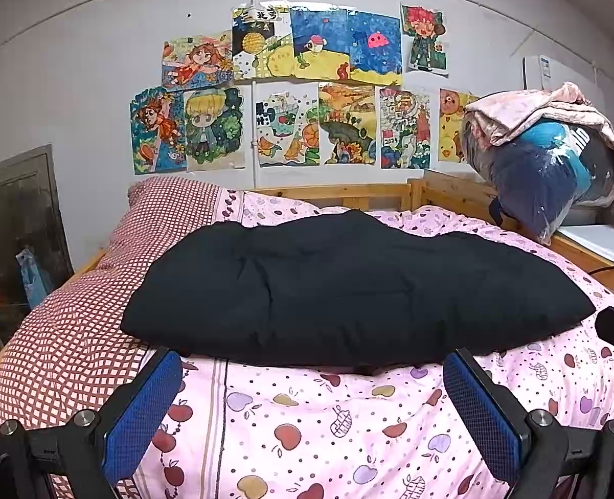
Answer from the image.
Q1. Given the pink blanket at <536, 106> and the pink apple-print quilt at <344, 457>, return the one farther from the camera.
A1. The pink blanket

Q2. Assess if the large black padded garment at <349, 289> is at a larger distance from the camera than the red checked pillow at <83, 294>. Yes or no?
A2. No

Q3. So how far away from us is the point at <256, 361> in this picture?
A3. 24.8 cm

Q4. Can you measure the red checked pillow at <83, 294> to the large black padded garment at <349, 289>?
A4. 34.3 cm

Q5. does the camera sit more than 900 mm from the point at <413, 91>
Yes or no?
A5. Yes

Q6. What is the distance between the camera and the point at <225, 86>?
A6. 117.2 cm

